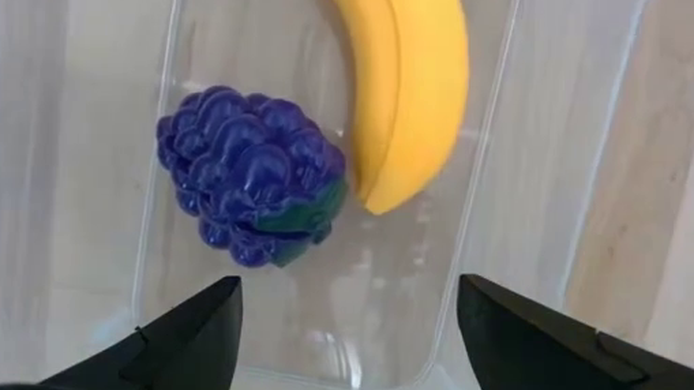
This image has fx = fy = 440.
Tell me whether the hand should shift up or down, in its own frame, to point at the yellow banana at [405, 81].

up

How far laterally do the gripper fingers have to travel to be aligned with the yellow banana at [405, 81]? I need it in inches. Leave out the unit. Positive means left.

-0.7

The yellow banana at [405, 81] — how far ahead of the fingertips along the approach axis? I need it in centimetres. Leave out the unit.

3.6

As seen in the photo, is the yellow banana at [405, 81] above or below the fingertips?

above

